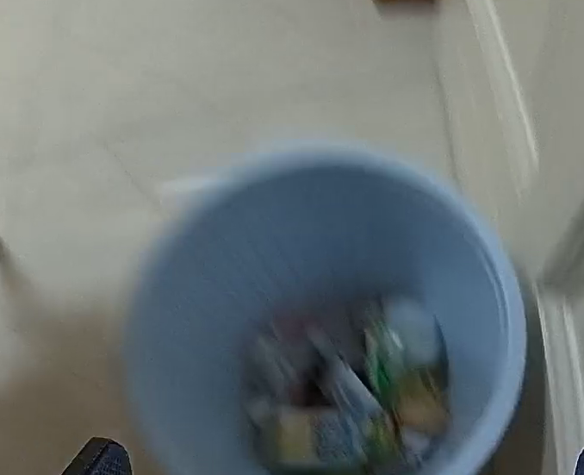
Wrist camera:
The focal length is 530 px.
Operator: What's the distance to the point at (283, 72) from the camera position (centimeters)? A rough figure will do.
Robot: 77 cm or so.
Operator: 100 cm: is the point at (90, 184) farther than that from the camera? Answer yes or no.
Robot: no
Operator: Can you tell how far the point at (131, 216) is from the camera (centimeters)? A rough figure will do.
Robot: I'd estimate 71 cm.
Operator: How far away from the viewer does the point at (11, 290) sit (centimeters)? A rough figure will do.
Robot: Around 71 cm.
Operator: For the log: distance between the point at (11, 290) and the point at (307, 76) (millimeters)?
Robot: It's about 533 mm.
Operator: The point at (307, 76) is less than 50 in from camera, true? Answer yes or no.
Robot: yes
